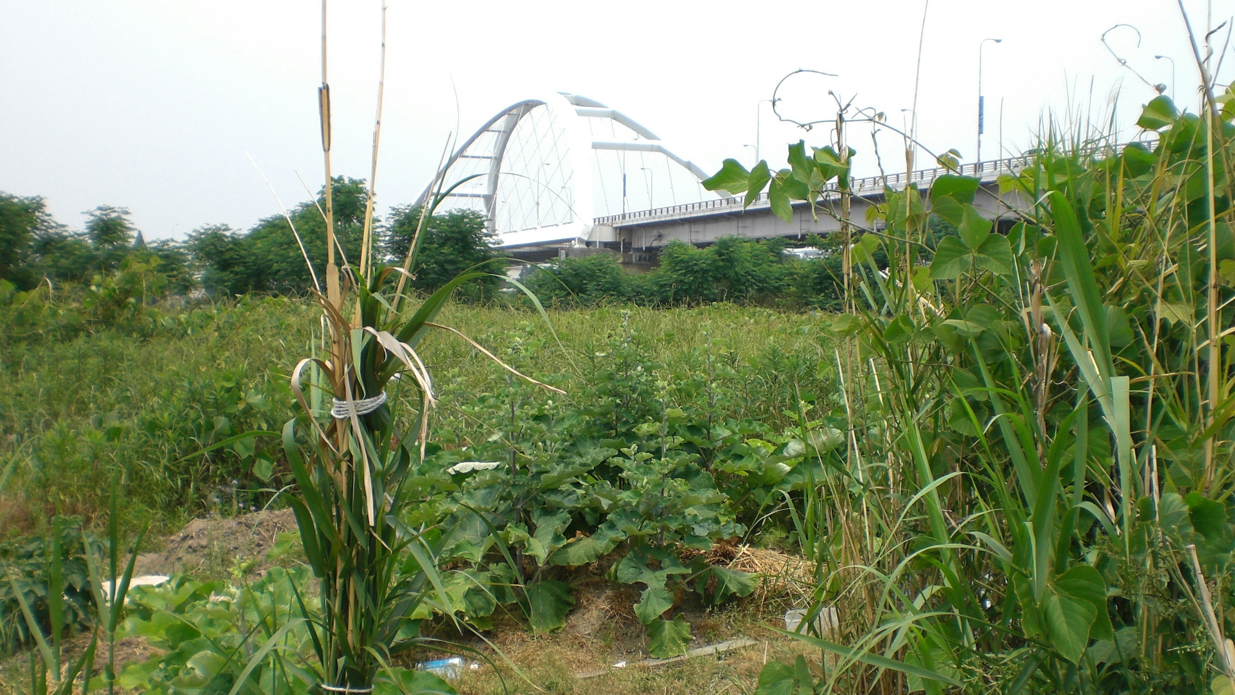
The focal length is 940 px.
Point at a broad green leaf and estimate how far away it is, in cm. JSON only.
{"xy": [1081, 280], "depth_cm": 194.4}
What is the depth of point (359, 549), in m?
1.975
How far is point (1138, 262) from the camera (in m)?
2.139
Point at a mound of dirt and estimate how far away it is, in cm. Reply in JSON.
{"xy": [218, 543], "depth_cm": 432.5}
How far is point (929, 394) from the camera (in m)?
2.488
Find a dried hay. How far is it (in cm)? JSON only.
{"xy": [770, 574], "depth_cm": 416.6}
